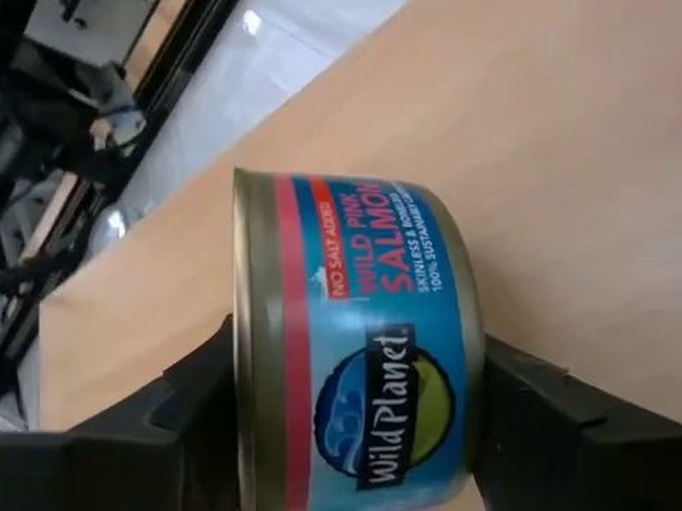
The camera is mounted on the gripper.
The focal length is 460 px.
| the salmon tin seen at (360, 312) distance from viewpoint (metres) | 0.08 |
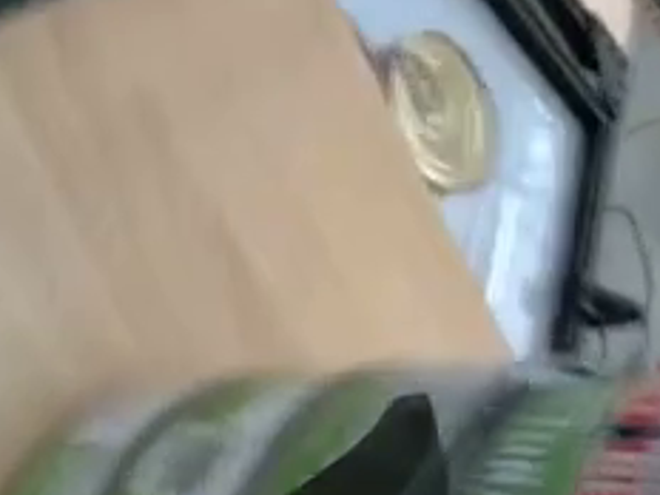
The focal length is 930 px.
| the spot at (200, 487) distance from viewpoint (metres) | 0.15 |
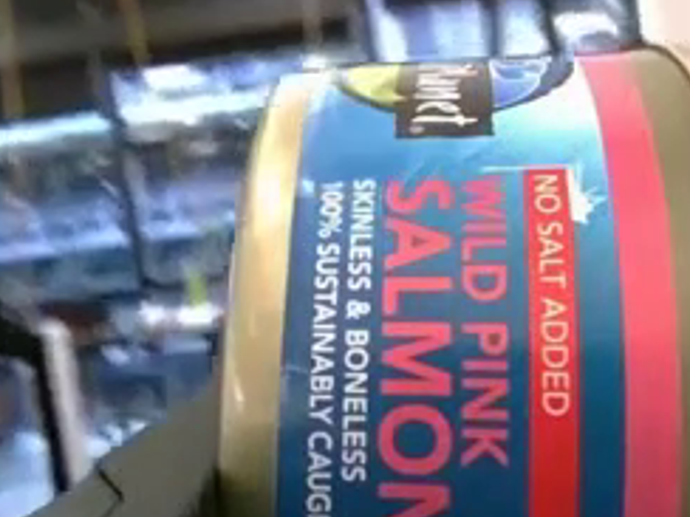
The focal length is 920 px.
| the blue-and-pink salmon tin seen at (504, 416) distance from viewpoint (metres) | 0.07 |
